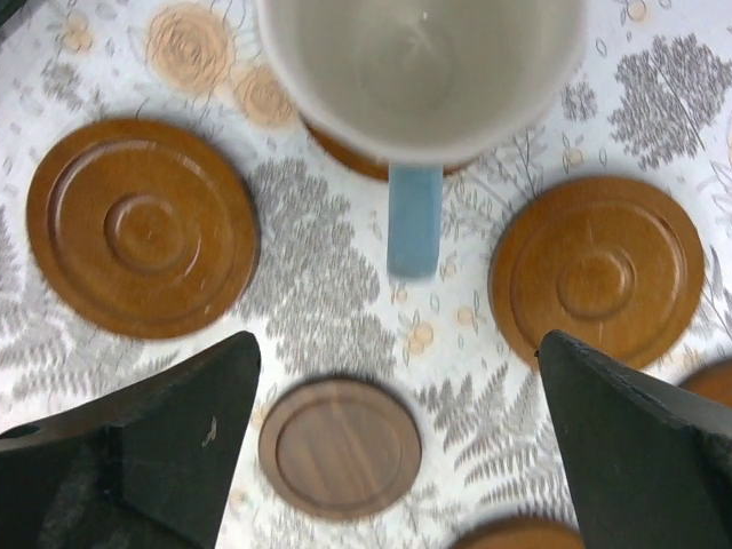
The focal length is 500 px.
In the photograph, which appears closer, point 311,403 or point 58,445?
point 58,445

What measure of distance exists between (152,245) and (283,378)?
0.095 meters

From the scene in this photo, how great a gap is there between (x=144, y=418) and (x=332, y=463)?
8.08 inches

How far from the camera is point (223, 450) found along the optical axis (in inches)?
4.80

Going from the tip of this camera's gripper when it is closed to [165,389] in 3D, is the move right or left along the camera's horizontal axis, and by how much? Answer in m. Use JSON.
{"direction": "left", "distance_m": 0.049}

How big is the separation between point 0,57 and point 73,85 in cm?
3.4

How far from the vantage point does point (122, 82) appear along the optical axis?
0.793ft

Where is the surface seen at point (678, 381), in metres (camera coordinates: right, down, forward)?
(0.175, 0.060, 0.262)

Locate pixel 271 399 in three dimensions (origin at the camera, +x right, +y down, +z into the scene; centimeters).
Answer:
(-5.1, 6.9, 27.4)

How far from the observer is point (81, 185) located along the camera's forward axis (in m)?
0.245

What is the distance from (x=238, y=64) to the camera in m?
0.237

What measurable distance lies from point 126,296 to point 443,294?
0.161 metres

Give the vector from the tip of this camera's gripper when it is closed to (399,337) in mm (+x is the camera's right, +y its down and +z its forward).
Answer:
(8, 14, 115)

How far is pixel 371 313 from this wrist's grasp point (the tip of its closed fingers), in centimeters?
11.3

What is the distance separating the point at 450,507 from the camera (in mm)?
285

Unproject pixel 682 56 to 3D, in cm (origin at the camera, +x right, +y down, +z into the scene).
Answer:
(15.2, -10.5, 22.6)

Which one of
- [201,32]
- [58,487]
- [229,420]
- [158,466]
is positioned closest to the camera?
[58,487]

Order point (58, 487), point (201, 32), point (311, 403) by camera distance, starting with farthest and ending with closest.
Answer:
1. point (311, 403)
2. point (201, 32)
3. point (58, 487)

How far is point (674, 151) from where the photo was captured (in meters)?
0.236

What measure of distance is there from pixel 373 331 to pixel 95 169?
0.155 m

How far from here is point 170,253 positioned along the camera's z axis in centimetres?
25.3

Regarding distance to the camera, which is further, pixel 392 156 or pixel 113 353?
pixel 113 353

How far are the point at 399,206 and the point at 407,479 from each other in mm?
192

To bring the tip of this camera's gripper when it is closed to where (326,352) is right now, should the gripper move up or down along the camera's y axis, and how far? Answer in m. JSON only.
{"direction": "down", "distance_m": 0.022}

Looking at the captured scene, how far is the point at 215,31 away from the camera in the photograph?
235 millimetres

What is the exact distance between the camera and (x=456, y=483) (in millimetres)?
282

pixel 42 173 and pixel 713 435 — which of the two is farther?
pixel 42 173
